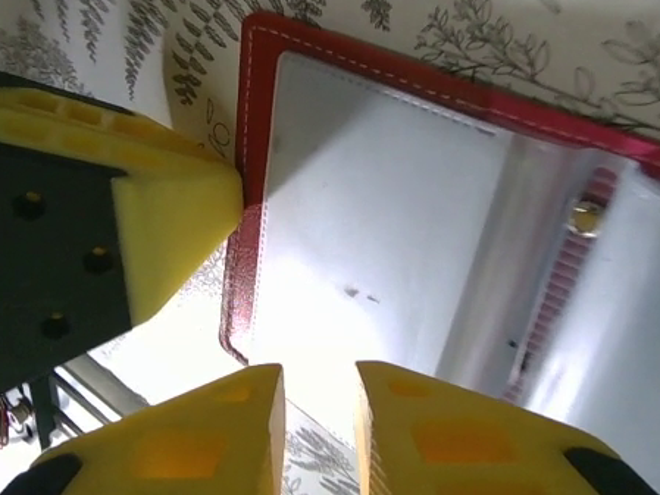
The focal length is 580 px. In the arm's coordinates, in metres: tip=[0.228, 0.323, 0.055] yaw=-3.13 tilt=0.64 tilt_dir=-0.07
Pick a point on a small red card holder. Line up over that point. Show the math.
Small red card holder: at (271, 35)
Going straight down, the gripper lands at: (426, 282)
Gap right in the image ~ -0.041 m
Gap up in the image ~ 0.047 m
Image right, in the arm's axes = (cos(yaw), sin(yaw)) = (cos(-3.13), sin(-3.13)) = (-1.000, -0.012)
Image up, in the arm's axes = (-sin(yaw), cos(yaw)) = (0.012, -1.000)
Move = gap right * image right + gap up * image up = -0.041 * (-1.000, -0.012) + 0.047 * (0.012, -1.000) = (0.042, -0.047) m
New position = tip + move = (0.228, 0.323) + (0.042, -0.047) = (0.270, 0.276) m
Distance to move = sqrt(0.042**2 + (-0.047)**2) = 0.063 m
Lined up before the move (within 0.02 m)? 0.063 >= 0.02, so no
